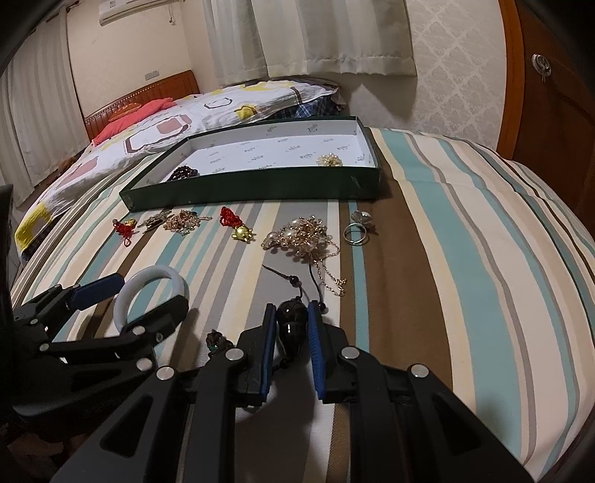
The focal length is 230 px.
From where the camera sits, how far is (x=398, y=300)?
128 mm

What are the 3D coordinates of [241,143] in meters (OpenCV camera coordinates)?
(-0.089, -0.201, 0.371)

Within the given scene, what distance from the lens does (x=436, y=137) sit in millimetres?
349

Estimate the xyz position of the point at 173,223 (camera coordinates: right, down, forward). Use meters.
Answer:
(-0.123, -0.032, 0.215)

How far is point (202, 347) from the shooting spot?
0.405 feet

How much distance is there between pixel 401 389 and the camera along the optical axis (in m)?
0.06

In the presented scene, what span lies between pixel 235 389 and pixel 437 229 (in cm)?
18.8

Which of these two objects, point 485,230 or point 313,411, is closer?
point 313,411

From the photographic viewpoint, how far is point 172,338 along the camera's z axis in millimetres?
129

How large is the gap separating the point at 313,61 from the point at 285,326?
1032mm

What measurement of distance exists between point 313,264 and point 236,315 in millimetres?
63

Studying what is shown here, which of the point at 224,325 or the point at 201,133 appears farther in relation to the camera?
the point at 201,133

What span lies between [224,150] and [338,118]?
0.20 meters

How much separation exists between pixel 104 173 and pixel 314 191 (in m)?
0.69

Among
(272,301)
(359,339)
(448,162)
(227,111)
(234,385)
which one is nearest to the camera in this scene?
(234,385)

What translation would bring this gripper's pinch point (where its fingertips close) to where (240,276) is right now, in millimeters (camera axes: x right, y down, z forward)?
(-36, -21, 30)

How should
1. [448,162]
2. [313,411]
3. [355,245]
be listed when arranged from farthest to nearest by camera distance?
[448,162] > [355,245] > [313,411]

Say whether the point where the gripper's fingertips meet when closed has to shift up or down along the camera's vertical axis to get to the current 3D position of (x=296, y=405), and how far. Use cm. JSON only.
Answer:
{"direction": "down", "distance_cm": 3.8}

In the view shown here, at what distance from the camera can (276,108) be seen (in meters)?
0.74

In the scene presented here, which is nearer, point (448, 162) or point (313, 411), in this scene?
point (313, 411)

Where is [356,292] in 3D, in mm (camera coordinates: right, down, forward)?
(42, 24, 138)

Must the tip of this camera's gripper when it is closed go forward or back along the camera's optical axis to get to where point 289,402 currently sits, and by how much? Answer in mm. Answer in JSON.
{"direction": "back", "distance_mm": 32}

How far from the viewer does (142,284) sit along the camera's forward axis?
16.4cm

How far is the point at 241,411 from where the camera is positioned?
0.10 m

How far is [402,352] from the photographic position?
10.5 cm

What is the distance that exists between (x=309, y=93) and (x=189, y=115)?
0.49 m

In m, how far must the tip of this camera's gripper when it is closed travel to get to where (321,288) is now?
0.03
